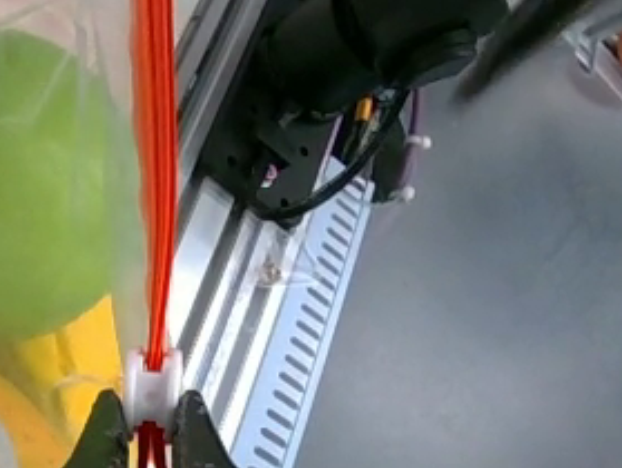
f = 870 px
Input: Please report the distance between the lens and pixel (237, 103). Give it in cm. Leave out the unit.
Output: 48.9
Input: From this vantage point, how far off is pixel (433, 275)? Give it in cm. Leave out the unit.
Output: 57.1
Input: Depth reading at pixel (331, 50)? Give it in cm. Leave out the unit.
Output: 47.1
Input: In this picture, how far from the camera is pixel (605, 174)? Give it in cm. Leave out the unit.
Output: 76.2
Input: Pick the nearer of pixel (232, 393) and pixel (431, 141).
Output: pixel (232, 393)
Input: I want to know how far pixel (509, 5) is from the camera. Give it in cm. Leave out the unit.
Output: 41.3
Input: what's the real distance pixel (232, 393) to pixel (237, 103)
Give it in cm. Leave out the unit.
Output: 16.1
